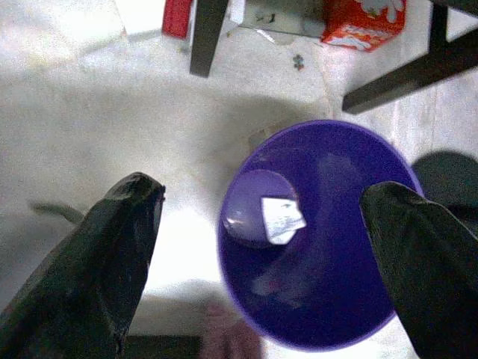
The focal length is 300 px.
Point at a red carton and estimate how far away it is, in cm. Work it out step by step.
Position in the image: (362, 19)
Opposite edges: (326, 25), (405, 25)
Apparent size = 405 - 326 = 79 px
Real size ≈ 13.9 cm
Depth = focal length · real size / apparent size = 300 · 13.9 / 79 = 52.8 cm
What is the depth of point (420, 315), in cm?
7.2
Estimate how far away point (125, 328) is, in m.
0.073
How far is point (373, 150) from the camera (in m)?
0.409
